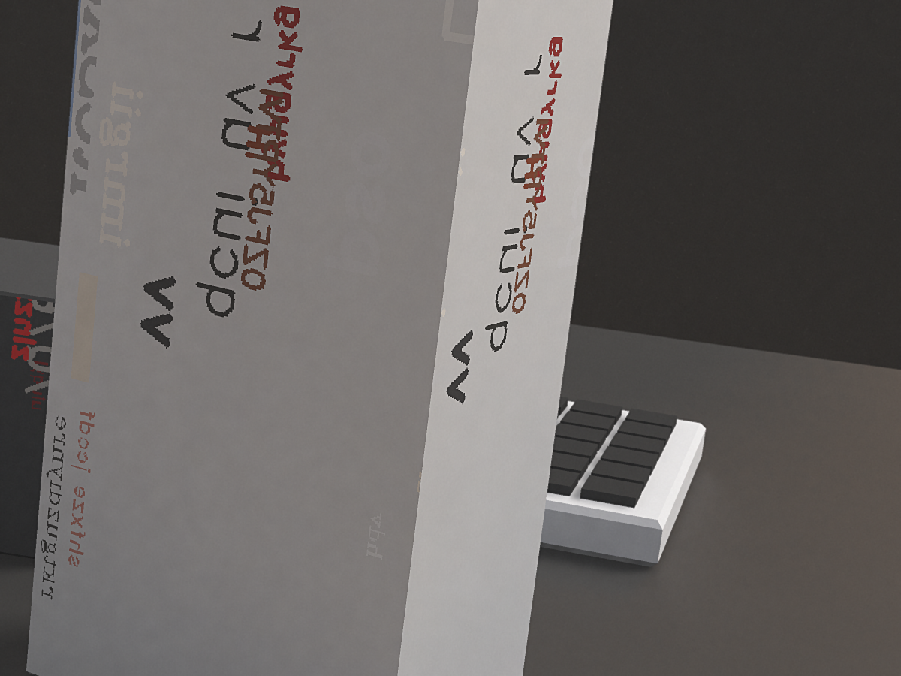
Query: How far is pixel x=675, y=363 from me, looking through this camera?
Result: Roughly 82.4 centimetres.
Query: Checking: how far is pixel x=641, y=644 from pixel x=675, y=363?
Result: Roughly 35.5 centimetres.
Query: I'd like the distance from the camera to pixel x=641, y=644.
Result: Roughly 47.9 centimetres.
